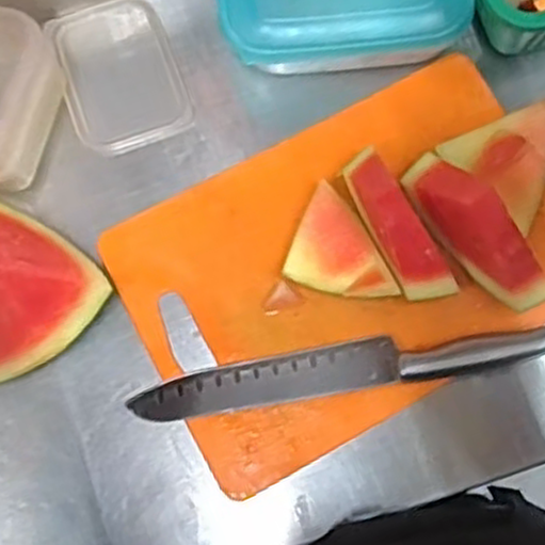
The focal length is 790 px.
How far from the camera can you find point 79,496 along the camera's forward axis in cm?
51.3

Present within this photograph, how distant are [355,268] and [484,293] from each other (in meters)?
0.089

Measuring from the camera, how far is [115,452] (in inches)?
20.33

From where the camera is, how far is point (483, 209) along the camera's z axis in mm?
456

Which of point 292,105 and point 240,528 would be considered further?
point 292,105

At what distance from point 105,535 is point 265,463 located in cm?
10.8

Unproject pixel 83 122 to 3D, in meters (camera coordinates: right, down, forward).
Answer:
(-0.130, -0.105, 0.563)

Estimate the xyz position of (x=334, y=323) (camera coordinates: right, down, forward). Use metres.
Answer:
(0.041, 0.034, 0.517)

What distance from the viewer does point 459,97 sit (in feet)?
1.813

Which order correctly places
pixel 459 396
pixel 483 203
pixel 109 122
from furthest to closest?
pixel 109 122
pixel 459 396
pixel 483 203

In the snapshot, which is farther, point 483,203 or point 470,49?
point 470,49

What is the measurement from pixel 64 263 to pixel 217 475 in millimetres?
163

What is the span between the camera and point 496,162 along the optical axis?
1.696ft

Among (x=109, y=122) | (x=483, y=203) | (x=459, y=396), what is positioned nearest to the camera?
(x=483, y=203)

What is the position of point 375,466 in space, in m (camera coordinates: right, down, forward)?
(0.066, 0.124, 0.500)

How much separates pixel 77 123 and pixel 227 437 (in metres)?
0.243

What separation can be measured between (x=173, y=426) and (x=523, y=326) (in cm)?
23.8

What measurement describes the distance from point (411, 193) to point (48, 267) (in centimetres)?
23.2

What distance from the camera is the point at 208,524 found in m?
0.500

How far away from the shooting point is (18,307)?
0.485 metres

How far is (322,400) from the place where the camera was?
0.507 m

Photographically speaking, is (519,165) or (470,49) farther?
(470,49)

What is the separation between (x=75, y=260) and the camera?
51.2cm
